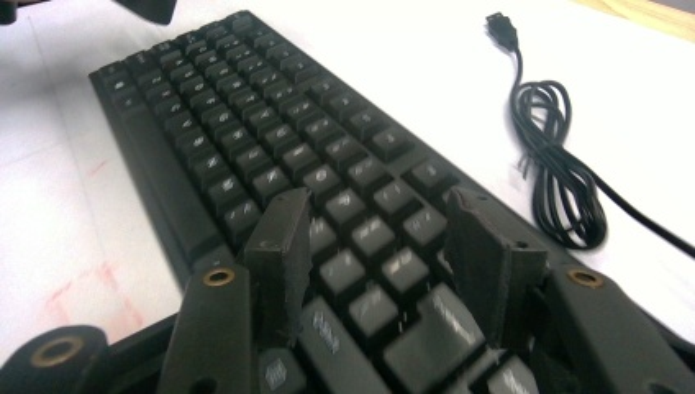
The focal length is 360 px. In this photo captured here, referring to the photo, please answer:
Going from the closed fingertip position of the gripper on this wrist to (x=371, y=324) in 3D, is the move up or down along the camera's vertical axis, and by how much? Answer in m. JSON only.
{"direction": "down", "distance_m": 0.037}

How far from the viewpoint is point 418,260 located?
13.4cm

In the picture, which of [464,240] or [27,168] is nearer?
[464,240]

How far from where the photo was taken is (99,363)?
5.4 centimetres

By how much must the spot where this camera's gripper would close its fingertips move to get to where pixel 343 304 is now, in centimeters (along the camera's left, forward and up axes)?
(1.0, 1.7, -3.3)

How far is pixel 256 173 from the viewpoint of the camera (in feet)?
0.564

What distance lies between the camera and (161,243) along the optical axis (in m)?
0.173

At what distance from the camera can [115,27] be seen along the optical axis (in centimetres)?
31.6

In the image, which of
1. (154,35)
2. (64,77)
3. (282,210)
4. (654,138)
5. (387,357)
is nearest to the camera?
(282,210)

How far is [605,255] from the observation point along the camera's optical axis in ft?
0.515

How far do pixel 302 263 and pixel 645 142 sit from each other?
216mm

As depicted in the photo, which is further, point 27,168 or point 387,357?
point 27,168

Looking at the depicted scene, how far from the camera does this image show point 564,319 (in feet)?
0.197

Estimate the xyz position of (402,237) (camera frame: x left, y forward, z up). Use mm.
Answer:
(-22, 144, -17)

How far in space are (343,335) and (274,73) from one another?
0.164m

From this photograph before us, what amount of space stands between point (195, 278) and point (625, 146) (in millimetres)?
229

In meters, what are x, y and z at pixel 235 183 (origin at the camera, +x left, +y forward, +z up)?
(0.052, 0.167, 0.006)

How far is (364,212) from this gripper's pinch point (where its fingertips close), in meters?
0.038

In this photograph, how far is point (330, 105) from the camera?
7.72 inches

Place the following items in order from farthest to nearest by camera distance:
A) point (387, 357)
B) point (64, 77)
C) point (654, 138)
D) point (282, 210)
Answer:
1. point (64, 77)
2. point (654, 138)
3. point (387, 357)
4. point (282, 210)

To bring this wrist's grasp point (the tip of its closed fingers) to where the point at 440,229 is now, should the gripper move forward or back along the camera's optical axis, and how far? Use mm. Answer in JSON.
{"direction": "forward", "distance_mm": 29}

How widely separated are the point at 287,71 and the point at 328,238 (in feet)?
0.415

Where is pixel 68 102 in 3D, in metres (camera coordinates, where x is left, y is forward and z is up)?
(0.197, 0.249, 0.066)

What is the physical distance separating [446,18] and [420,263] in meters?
0.242

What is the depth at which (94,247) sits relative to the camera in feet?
0.570

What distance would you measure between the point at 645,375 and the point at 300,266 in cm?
6.5

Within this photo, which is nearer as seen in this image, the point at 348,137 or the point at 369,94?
the point at 348,137
